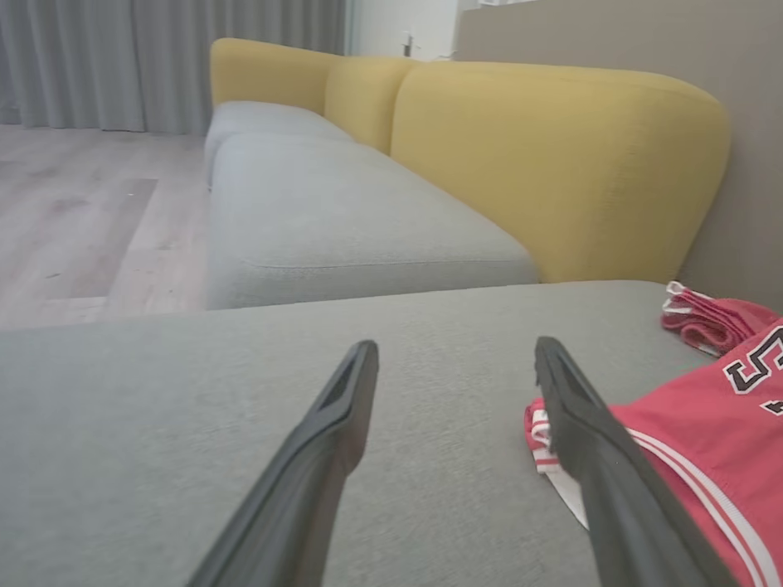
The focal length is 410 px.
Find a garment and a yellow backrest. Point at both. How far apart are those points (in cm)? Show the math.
Garment: at (713, 322), depth: about 42.9 cm
Yellow backrest: at (581, 152), depth: about 74.6 cm
Difference across the image: about 31.3 cm
Depth difference = 74.6 - 42.9 = 31.7 cm
Total distance = sqrt(difference across the image^2 + depth difference^2) = sqrt(31.3^2 + 31.7^2) = 44.5 cm
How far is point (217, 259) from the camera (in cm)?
61.1
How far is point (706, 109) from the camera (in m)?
0.697
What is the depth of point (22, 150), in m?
2.078
